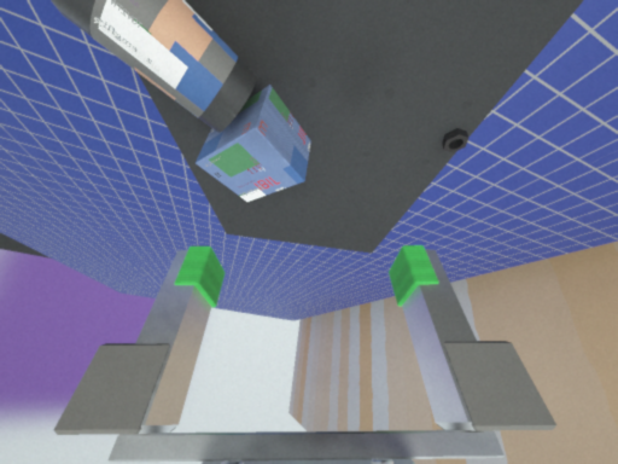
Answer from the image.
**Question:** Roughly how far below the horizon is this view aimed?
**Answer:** about 28 degrees

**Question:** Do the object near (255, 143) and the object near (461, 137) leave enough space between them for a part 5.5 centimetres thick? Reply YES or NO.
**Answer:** YES

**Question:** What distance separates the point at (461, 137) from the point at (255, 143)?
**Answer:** about 16.1 centimetres

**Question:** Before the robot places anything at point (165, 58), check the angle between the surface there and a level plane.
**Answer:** about 22 degrees

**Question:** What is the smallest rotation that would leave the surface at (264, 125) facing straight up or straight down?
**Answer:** about 90 degrees

